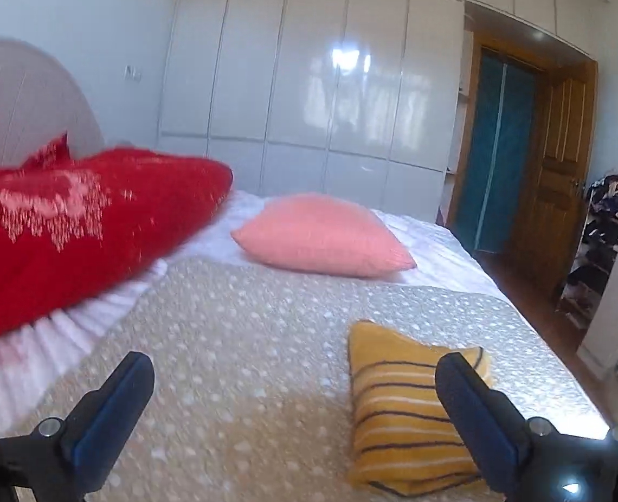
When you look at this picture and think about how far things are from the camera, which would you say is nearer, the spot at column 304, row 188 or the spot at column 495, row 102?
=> the spot at column 304, row 188
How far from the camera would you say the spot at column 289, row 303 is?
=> 0.64 m
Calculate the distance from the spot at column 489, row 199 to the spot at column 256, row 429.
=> 3.38 m
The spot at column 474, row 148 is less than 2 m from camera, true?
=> no
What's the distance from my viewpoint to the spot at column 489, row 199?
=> 3.03 m
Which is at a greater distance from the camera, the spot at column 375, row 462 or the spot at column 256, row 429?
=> the spot at column 256, row 429
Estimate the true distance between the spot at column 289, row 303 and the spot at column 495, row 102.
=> 3.23 m
